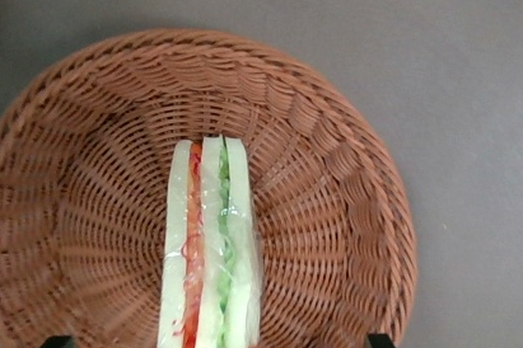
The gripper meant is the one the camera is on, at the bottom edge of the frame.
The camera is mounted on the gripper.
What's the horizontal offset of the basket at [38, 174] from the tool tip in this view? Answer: 15.5 centimetres left
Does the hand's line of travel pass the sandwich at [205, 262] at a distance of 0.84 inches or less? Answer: No
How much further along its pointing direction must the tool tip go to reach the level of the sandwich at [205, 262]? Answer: 10.9 centimetres
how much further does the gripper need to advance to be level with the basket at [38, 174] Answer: 18.2 centimetres
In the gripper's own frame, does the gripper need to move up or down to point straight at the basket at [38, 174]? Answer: Up
